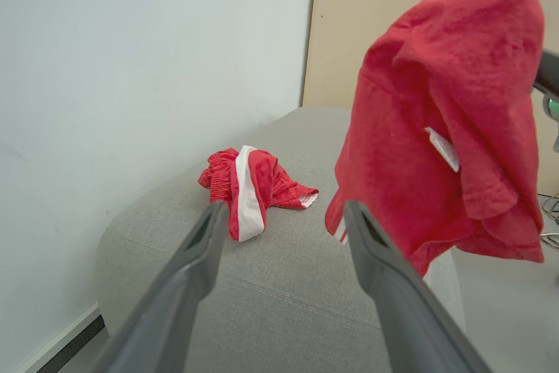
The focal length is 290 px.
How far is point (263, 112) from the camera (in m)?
1.181
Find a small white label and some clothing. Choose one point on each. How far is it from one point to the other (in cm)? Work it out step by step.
Small white label: at (441, 143), depth: about 18.0 cm
Clothing: at (451, 63), depth: about 15.9 cm
Gap in the image plane: about 4.3 cm
Depth gap = 18.0 - 15.9 = 2.1 cm
Total distance = sqrt(gap in the image plane^2 + depth gap^2) = sqrt(4.3^2 + 2.1^2) = 4.8 cm
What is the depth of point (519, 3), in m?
0.145
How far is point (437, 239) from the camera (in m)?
0.206
